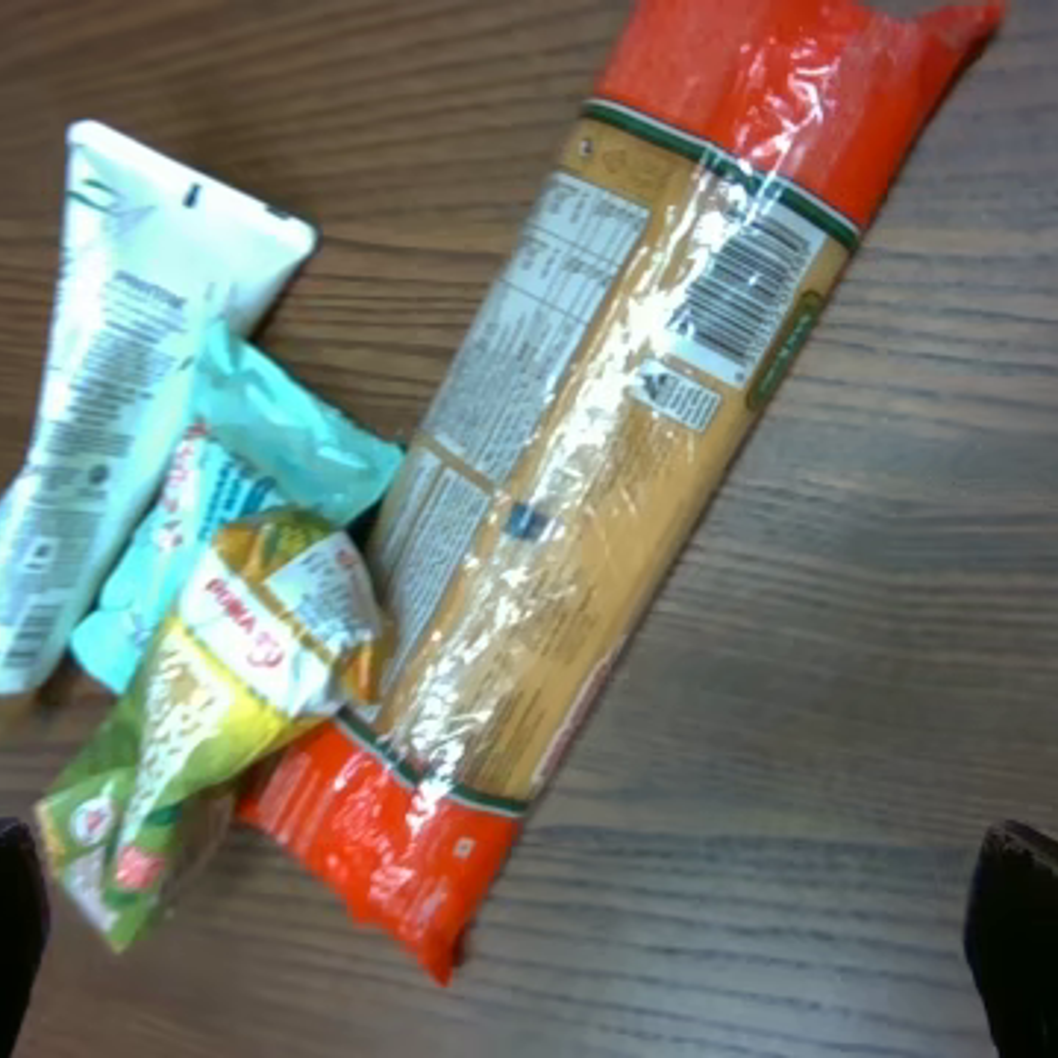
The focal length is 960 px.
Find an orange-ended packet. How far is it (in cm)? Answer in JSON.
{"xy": [762, 104], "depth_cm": 23.0}
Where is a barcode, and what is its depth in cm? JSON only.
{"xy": [730, 312], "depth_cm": 23.9}
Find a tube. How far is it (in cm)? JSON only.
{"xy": [180, 254], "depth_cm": 29.3}
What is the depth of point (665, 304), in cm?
24.1
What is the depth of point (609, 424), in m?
0.248
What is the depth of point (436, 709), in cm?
26.2
